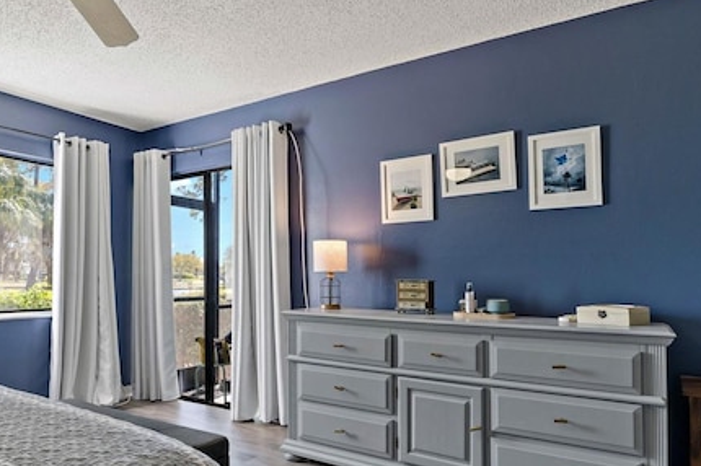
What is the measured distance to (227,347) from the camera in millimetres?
4374

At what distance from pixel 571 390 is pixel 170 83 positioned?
3194mm

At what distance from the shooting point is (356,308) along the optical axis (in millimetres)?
3498

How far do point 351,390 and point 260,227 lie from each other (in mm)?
1514

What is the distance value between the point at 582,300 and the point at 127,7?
2.82 m

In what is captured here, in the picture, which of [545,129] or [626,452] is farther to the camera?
[545,129]

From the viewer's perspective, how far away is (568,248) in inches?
113

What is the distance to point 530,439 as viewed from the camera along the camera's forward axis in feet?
7.86

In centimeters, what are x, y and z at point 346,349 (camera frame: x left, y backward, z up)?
(3, -293, -67)

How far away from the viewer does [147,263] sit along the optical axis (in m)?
4.46

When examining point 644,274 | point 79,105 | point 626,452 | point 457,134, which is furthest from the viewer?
point 79,105

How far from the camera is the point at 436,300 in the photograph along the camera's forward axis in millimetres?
3235

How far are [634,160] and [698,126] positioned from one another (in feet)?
0.98

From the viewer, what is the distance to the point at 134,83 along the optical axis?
3.64m

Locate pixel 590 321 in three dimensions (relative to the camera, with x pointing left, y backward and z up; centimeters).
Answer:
(-108, -239, -40)

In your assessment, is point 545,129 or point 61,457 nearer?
point 61,457

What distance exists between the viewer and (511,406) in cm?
243

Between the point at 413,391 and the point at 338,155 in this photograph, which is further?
the point at 338,155

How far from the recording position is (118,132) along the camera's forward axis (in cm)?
466

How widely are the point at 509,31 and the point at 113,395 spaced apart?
3.98 m

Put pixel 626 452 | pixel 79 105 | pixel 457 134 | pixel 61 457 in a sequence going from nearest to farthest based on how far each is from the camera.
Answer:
pixel 61 457, pixel 626 452, pixel 457 134, pixel 79 105

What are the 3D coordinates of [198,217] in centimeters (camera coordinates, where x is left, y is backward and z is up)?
(140, -458, 14)

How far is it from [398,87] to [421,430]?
2.14m
